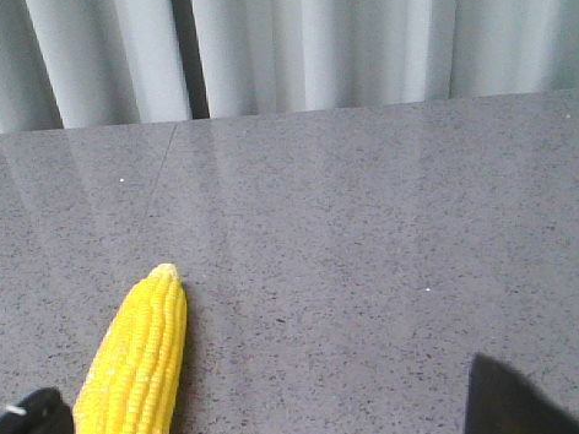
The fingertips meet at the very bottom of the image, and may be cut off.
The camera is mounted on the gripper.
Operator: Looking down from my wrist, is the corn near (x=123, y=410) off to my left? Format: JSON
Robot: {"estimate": true}
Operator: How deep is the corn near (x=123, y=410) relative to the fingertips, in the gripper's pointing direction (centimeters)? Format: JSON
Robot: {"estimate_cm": 15.9}
